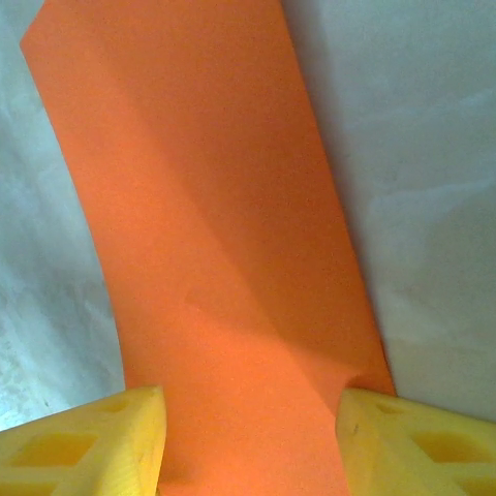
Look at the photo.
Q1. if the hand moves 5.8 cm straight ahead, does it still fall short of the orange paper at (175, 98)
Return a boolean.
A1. false

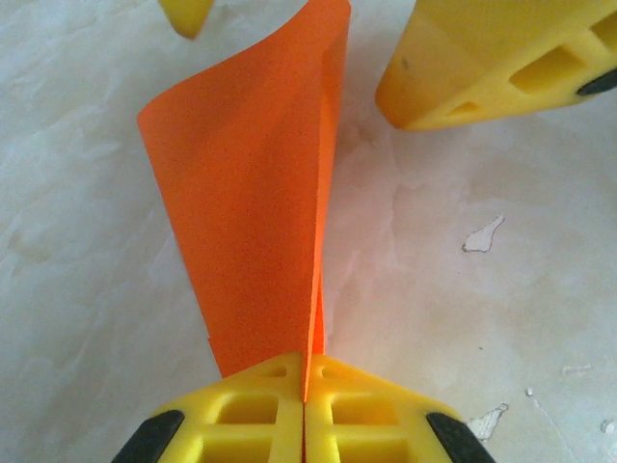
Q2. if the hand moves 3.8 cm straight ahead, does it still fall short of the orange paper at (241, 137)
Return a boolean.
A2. true

